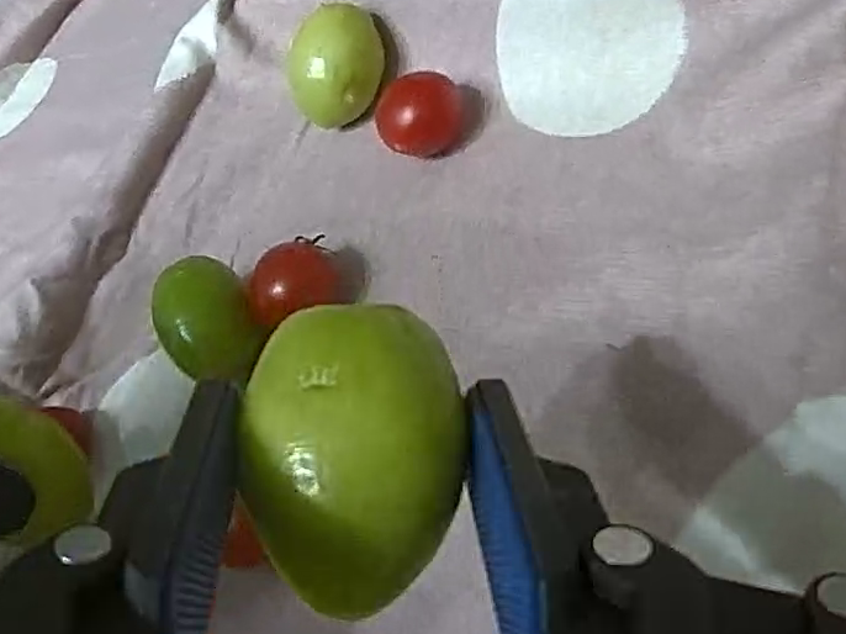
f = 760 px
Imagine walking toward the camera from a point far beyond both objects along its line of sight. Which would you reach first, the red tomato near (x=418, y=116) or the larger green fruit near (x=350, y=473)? the red tomato
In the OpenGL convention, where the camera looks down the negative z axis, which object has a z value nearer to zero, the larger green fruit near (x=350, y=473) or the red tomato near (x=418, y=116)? the larger green fruit
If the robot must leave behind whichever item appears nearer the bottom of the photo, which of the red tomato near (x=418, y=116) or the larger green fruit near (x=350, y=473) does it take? the red tomato
